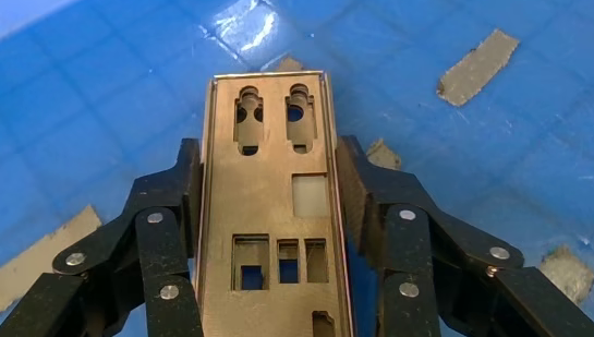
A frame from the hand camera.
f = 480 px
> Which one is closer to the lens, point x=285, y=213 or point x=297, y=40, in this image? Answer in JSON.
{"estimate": "point x=285, y=213"}
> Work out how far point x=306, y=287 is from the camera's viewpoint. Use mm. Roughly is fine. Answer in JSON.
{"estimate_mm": 146}
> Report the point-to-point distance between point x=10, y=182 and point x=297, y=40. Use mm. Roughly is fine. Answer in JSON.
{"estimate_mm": 133}
